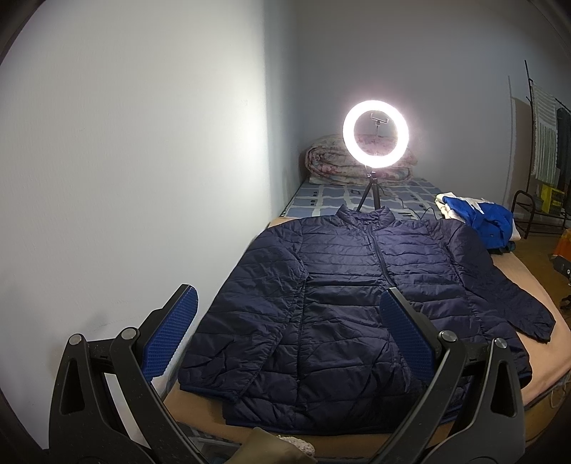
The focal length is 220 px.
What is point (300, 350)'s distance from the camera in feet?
1.108

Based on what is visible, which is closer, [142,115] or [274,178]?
[142,115]

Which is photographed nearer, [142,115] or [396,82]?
[142,115]

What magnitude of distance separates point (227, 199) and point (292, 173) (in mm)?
760

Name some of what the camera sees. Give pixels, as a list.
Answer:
- ring light [375,138]

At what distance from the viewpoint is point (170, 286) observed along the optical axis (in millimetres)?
349

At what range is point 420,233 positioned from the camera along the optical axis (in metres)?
0.663

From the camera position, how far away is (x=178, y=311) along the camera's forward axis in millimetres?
86

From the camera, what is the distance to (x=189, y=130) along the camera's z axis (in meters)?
0.371

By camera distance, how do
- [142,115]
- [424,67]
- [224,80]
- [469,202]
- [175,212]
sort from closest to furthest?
1. [142,115]
2. [175,212]
3. [224,80]
4. [469,202]
5. [424,67]

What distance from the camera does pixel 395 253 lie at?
585 millimetres

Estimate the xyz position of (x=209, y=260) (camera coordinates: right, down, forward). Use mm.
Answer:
(-175, 77, 479)

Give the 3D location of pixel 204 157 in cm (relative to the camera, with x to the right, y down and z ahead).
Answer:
(-17.6, -15.1, 43.7)

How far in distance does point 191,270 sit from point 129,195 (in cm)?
21.0

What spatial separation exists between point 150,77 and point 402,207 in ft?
3.505

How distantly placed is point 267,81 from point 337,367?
3.151ft

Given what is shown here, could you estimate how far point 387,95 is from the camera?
4.655ft

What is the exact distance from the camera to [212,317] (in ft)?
1.374
